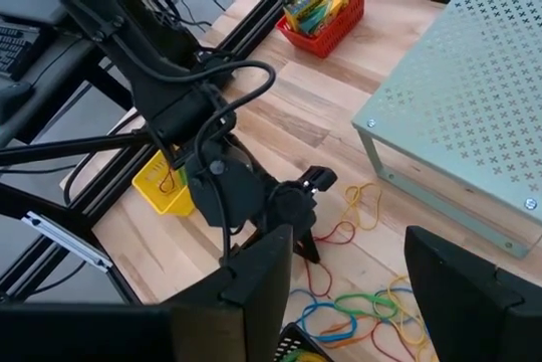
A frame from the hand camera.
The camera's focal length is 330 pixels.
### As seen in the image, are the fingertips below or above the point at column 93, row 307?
The fingertips appear above the point at column 93, row 307 in the image.

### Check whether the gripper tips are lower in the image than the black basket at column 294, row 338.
No.

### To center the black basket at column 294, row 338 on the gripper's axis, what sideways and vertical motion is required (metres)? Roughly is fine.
The gripper should go 0.04 m left and 0.24 m down.

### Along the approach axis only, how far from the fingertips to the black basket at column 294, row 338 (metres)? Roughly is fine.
Still 0.19 m.

